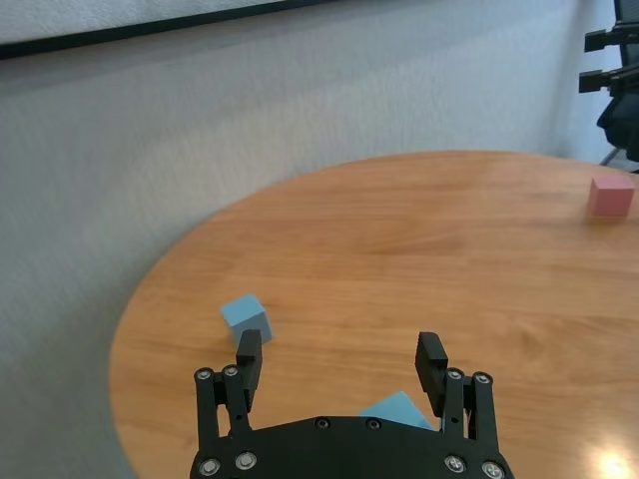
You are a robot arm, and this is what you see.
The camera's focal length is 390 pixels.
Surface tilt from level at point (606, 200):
89°
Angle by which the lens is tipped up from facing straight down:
61°
